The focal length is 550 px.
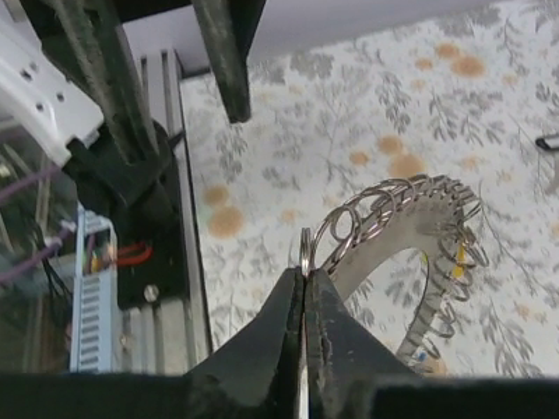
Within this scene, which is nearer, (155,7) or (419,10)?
(155,7)

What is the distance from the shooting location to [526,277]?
48.6 centimetres

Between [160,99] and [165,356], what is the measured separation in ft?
1.16

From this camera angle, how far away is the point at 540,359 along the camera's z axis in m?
0.44

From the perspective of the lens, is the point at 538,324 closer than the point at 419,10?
Yes

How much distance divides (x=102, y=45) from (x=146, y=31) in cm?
69.2

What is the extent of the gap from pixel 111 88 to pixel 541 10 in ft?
2.43

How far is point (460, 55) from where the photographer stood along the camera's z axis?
2.228ft

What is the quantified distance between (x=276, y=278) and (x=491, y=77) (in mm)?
361

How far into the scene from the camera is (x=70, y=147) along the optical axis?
0.46 metres

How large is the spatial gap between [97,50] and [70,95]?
0.38 m

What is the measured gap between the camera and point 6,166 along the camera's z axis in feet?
2.34

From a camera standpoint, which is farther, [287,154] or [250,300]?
[287,154]

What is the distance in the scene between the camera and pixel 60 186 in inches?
26.35

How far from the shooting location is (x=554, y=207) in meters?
0.52

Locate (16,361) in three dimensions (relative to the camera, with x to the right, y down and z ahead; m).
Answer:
(-0.253, 0.146, 0.536)

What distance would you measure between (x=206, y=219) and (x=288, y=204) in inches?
3.54

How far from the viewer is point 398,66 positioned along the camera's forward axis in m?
0.69

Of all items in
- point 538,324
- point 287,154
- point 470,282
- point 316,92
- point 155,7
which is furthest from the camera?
point 316,92

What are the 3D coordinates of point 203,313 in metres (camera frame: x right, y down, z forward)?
(-0.072, 0.099, 0.526)

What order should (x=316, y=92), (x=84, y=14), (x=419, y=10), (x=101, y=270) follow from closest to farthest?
1. (x=84, y=14)
2. (x=101, y=270)
3. (x=316, y=92)
4. (x=419, y=10)

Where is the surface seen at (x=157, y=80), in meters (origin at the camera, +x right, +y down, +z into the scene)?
(-0.164, -0.174, 0.748)

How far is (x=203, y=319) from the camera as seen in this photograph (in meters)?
0.52
